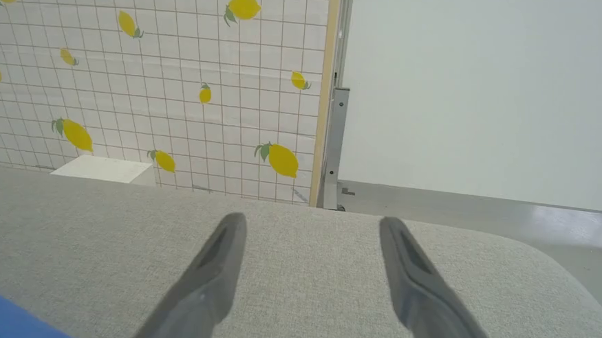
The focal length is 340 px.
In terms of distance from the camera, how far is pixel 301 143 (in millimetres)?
884

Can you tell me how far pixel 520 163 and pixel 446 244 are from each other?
2.709ft

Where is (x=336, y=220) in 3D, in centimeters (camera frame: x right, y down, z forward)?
(4.2, 6.0, 38.7)

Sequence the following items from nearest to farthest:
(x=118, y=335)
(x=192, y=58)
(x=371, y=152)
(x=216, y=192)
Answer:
(x=118, y=335) < (x=192, y=58) < (x=216, y=192) < (x=371, y=152)

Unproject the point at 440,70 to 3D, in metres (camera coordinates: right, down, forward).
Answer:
(0.376, -0.264, 0.931)

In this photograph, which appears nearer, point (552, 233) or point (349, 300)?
point (349, 300)

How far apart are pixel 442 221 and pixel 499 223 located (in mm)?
204

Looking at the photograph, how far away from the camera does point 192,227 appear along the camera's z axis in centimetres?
34.6

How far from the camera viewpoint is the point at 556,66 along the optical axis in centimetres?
89.1

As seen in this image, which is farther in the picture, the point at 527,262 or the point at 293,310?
the point at 527,262

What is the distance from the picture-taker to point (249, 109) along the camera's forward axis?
86.5 cm

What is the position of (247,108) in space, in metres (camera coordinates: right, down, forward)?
(-0.133, -0.150, 0.864)

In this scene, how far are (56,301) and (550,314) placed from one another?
0.39 metres

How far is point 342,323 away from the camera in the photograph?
24.8cm

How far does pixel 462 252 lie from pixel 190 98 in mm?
738

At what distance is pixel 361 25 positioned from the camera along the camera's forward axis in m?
0.91

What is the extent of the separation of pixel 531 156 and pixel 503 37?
14.24 inches

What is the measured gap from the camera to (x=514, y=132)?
0.97 metres

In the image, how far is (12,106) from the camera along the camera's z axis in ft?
3.11

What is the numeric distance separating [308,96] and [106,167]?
0.58m

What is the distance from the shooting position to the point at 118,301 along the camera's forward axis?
24.7cm

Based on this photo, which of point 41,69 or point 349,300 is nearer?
point 349,300

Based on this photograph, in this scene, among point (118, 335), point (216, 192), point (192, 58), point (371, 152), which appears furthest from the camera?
point (371, 152)
